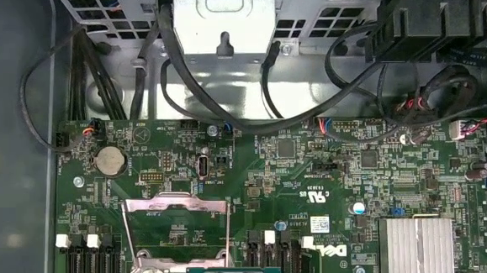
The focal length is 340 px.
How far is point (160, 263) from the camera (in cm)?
22.6
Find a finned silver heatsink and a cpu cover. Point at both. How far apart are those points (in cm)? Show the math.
Finned silver heatsink: at (417, 250), depth ≈ 21.7 cm
Cpu cover: at (174, 204), depth ≈ 22.7 cm
Difference across the image ≈ 16.3 cm
Depth difference = 22.7 - 21.7 = 1.0 cm
Total distance = sqrt(difference across the image^2 + depth difference^2) = sqrt(16.3^2 + 1.0^2) = 16.3 cm
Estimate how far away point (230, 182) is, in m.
0.23
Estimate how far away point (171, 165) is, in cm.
23.5
